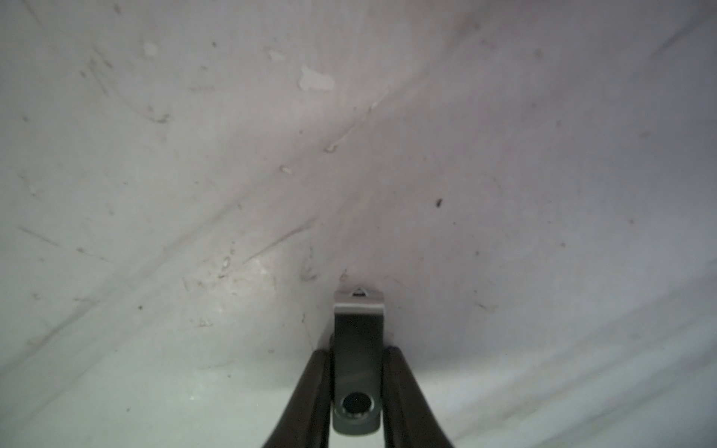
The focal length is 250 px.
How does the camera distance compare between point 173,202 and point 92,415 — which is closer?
point 173,202

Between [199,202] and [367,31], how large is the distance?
0.219 feet

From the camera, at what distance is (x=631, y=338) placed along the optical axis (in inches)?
3.80

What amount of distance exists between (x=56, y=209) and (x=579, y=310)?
0.18 m

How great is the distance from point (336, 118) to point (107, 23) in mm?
62

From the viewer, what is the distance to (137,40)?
0.212 ft

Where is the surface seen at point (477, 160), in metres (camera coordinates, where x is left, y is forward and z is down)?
(-0.037, 0.076, -0.017)

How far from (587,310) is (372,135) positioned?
0.10 metres

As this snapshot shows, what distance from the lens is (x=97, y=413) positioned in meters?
0.10

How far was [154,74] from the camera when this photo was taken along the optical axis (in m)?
0.07

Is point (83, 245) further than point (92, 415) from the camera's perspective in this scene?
No

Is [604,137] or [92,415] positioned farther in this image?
[92,415]

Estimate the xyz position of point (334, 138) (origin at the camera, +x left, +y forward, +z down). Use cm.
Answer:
(0.6, 7.3, -2.2)

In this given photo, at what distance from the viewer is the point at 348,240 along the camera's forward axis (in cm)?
8.3

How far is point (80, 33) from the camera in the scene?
0.06m

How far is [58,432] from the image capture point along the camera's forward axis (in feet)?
0.34

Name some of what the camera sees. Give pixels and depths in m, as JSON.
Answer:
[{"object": "grey usb flash drive", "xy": [357, 326], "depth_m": 0.083}, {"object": "counter", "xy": [155, 194], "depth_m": 0.076}]

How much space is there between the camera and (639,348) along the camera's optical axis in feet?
0.32
